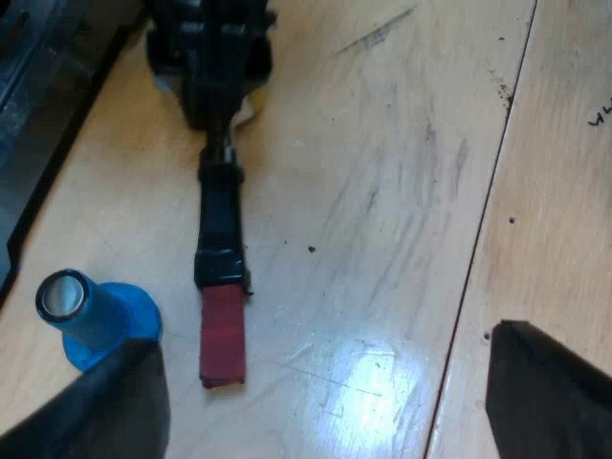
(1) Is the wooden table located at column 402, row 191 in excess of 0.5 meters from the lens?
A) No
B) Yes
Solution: A) No
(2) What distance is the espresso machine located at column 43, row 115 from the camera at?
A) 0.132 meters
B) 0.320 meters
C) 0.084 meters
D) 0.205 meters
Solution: B) 0.320 meters
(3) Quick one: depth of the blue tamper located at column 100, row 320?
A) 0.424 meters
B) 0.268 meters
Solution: B) 0.268 meters
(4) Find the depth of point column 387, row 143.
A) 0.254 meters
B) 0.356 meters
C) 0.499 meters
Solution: B) 0.356 meters
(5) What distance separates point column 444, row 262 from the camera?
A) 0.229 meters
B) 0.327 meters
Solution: B) 0.327 meters
